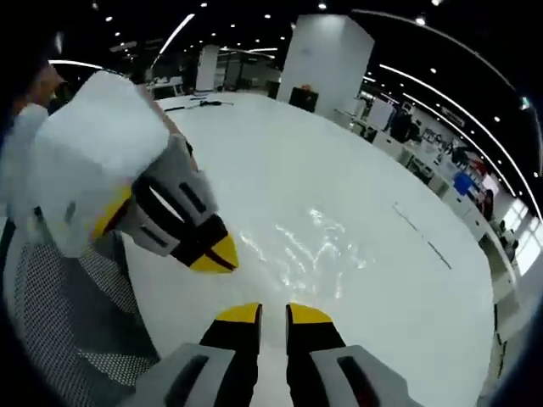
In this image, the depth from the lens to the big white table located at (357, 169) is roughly 553 mm.
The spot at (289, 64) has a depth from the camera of 1904 mm.
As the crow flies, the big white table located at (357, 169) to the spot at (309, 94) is 1908 mm.
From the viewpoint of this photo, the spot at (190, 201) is 114 mm away.
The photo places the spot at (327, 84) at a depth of 1986 mm.
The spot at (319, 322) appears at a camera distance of 72 mm.
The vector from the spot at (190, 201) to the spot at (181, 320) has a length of 144 mm.
